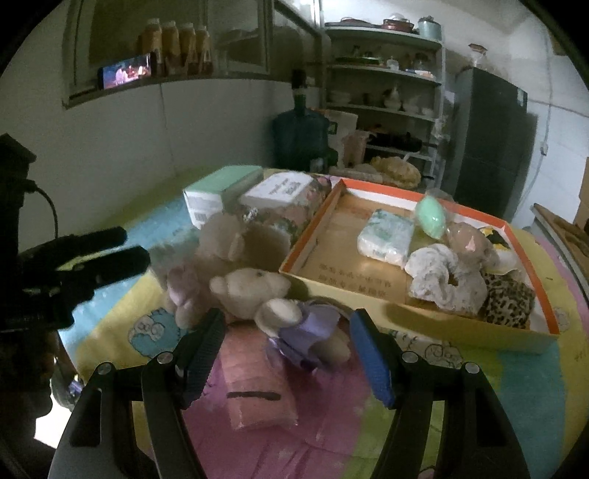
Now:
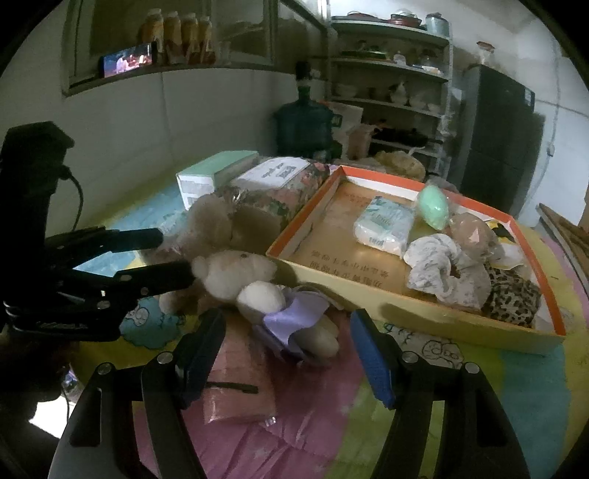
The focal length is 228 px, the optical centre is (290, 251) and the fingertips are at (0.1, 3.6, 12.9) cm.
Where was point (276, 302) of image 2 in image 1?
[294, 317]
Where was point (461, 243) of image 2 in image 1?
[458, 252]
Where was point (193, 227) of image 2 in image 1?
[208, 246]
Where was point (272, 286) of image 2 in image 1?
[288, 302]
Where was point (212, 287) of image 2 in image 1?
[231, 305]
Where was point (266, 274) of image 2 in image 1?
[282, 291]
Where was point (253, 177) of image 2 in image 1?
[260, 194]
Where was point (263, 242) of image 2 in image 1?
[275, 259]
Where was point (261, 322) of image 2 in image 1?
[279, 335]
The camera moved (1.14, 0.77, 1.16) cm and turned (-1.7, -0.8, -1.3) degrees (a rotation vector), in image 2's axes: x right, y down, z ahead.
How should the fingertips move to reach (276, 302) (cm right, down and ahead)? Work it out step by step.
In image 1: (294, 317)
Lens distortion: small
With the camera's turn undone = (294, 317) rotated by (1.7, 0.8, 1.3) degrees = (296, 310)
Shift in x = 296 - 276 = 20 px
Pixels from centre = 296 - 290 = 6 px
Depth = (focal length * move right - pixels from centre * move ahead) / shift = (228 * 1.14 - 6 * 1.16) / 20 = (259.92 - 6.96) / 20 = 252.96 / 20 = 12.6 cm
Right of the camera = (x - centre x) * depth / focal length = (276 - 290) * 12.6 / 228 = -0.8 cm
Down from the camera = (y - centre y) * depth / focal length = (302 - 251) * 12.6 / 228 = 2.8 cm
Offset = (right, down, depth) - fingertips = (-0.8, 2.8, 12.6) - (0.1, 3.6, 12.9) = (-0.9, -0.8, -0.3) cm
Between the fingers? yes
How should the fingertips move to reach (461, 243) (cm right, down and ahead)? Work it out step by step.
In image 1: (458, 252)
Lens distortion: too large to triangulate
Depth ≈ 18.4 cm
Right of the camera ≈ 17.6 cm
Down from the camera ≈ -0.8 cm
Offset = (right, down, depth) - fingertips = (17.6, -0.8, 18.4) - (0.1, 3.6, 12.9) = (17.5, -4.4, 5.5) cm
Between the fingers? no
